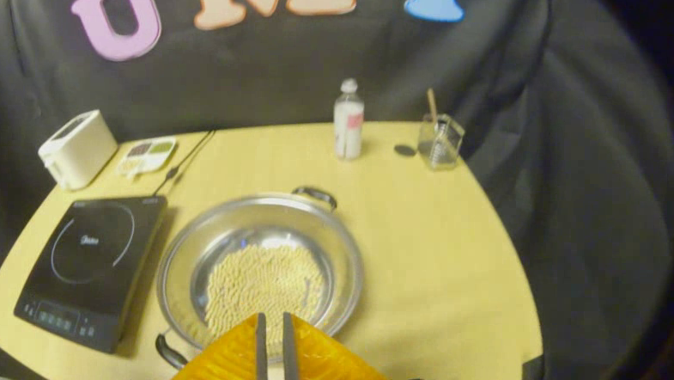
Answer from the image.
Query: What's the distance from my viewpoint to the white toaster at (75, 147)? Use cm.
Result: Around 45.3 cm.
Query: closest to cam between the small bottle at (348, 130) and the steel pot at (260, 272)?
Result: The steel pot, it seems.
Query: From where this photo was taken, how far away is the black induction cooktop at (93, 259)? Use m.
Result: Roughly 0.301 m from the viewpoint.
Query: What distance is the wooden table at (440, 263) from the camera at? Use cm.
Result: 40.6 cm.
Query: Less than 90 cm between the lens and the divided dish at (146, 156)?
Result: yep
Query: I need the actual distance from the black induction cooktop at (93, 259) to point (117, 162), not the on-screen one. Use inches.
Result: Around 17.3 in.
